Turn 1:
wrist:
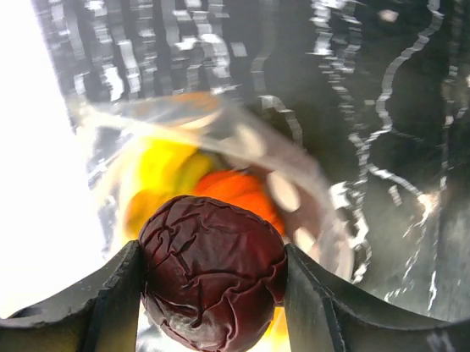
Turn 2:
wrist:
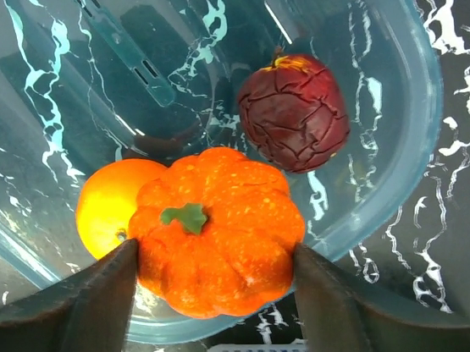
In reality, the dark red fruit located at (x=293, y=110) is 54 mm wide.
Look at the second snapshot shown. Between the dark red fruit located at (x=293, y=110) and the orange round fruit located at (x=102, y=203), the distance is 121 mm.
